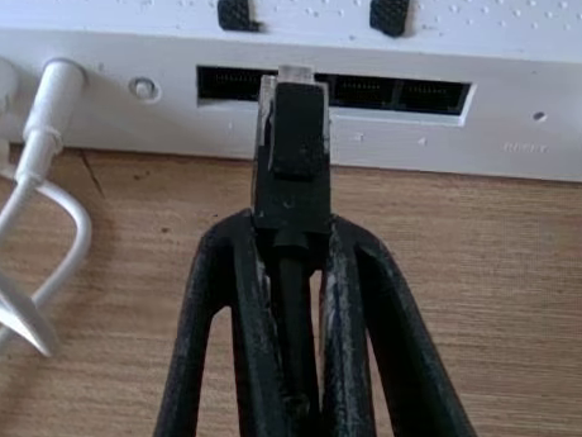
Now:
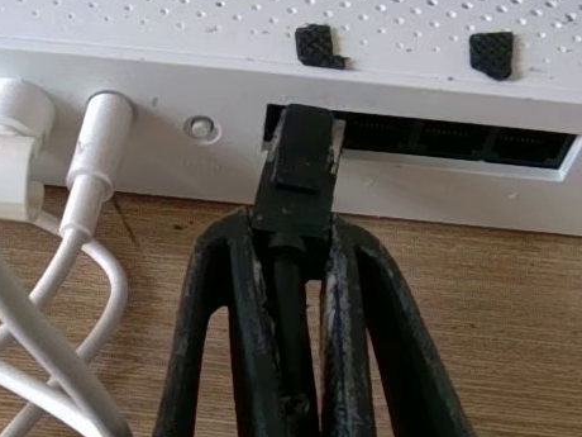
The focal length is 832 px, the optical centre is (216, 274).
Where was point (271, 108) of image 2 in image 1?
[201, 70]
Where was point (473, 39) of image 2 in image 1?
[374, 2]
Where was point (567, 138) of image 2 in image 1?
[463, 87]
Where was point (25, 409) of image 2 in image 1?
[0, 330]
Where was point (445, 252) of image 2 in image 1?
[374, 192]
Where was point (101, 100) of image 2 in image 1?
[54, 67]
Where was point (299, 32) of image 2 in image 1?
[220, 1]
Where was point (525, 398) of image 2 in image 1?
[428, 313]
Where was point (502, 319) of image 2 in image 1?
[414, 248]
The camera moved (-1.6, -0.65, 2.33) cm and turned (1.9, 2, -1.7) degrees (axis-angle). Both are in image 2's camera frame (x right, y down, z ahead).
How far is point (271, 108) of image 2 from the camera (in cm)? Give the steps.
In image 1: (201, 70)
Lens distortion: small
Corrected for the turn = (201, 70) rotated by (-1.9, -2, 1.7) degrees = (178, 98)
Shift in x = 178 - 271 = -93 px
Pixels from centre = 178 - 216 = -38 px
Depth = (focal length * move right - pixels from centre * move ahead) / shift = (832 * (-1.6) - (-38) * 2.33) / (-93) = (-1331.2 - (-88.54)) / (-93) = -1242.66 / (-93) = 13.4 cm
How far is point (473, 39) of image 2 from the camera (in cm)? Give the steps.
In image 1: (374, 2)
Lens distortion: small
Corrected for the turn = (374, 2) rotated by (-1.9, -2, 1.7) degrees = (350, 38)
Shift in x = 350 - 473 = -123 px
Pixels from centre = 350 - 216 = 134 px
Depth = (focal length * move right - pixels from centre * move ahead) / shift = (832 * (-1.6) - 134 * 2.33) / (-123) = (-1331.2 - 312.22) / (-123) = -1643.42 / (-123) = 13.4 cm
